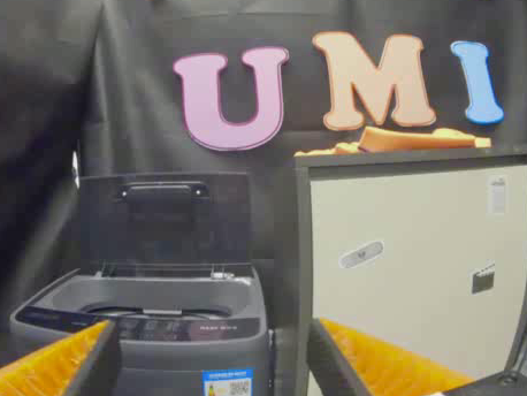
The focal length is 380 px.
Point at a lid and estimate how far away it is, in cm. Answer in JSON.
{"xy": [166, 219], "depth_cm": 72.2}
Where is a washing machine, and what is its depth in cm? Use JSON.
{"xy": [166, 280], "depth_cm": 69.1}
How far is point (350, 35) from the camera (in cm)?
91.5
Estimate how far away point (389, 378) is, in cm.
9.3
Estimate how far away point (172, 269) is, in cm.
73.1
